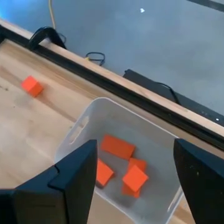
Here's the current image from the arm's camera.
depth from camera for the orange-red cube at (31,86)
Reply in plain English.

The camera is separated from the orange-red cube at (31,86) by 44.6 centimeters.

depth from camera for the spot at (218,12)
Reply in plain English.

The camera is separated from the spot at (218,12) by 154.8 centimeters.

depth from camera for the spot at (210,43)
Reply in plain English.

The camera is separated from the spot at (210,43) by 145.3 centimeters.

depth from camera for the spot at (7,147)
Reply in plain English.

The camera is separated from the spot at (7,147) by 42.9 centimeters.

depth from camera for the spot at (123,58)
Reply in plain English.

The camera is separated from the spot at (123,58) by 152.8 centimeters.

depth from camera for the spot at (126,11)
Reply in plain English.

The camera is separated from the spot at (126,11) by 170.3 centimeters.

